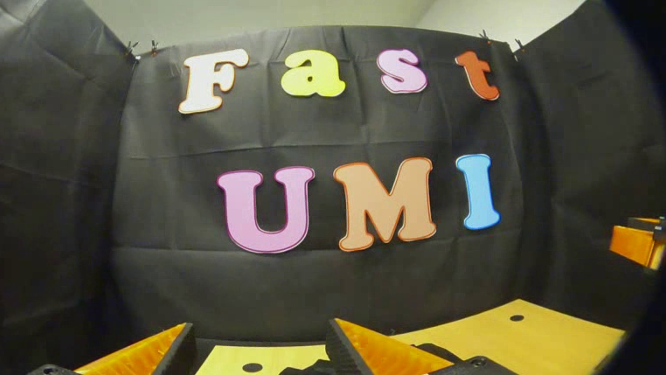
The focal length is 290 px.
Prompt: In this picture, how far from the camera is point (364, 222)? Tell me briefly.
Response: Measured from the camera, point (364, 222) is 82.3 centimetres away.

Prompt: the depth at point (328, 227)? Tell me briefly.
Response: Looking through the camera, point (328, 227) is about 81.2 centimetres away.

Prompt: Pick the farther one: point (79, 139) or point (131, 17). Tell me briefly.
Response: Of point (79, 139) and point (131, 17), the more distant from the viewpoint is point (131, 17).

Prompt: Need depth of point (336, 235) from the camera. Tell me briefly.
Response: The range from the camera to point (336, 235) is 81.0 centimetres.

Prompt: depth of point (298, 194)
Tell me briefly.
Response: Point (298, 194) sits 82.6 centimetres from the camera.

